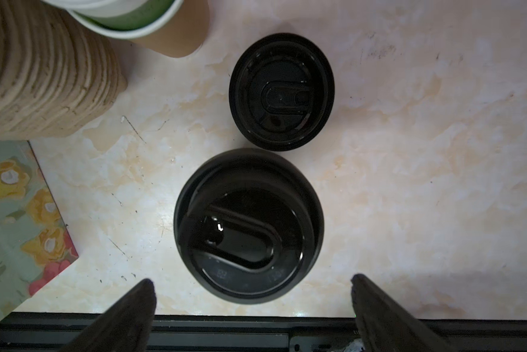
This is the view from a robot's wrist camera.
is the gripper's straight-ahead path more than 0.0095 metres wide of the lidded cup?
[1] Yes [2] No
Answer:
[1]
Which way, closer to the camera or farther from it, must the lidded cup be carried to arrive at the loose lid?
[1] closer [2] farther
Answer:
[2]
Are the robot's fingers to the left of the loose lid?
[1] Yes [2] No
Answer:
[1]
Picture-wise, does getting the lidded cup to the loose lid require moving it down or up?
[1] down [2] up
Answer:
[2]
